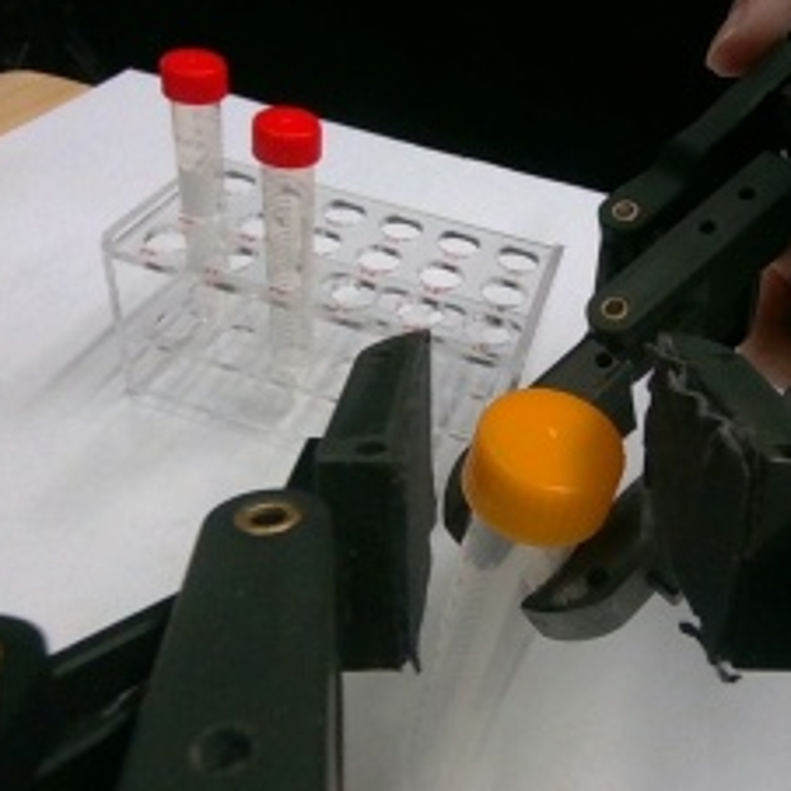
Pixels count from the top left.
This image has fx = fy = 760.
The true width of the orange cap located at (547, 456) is 2cm.
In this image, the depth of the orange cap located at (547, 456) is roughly 10cm.
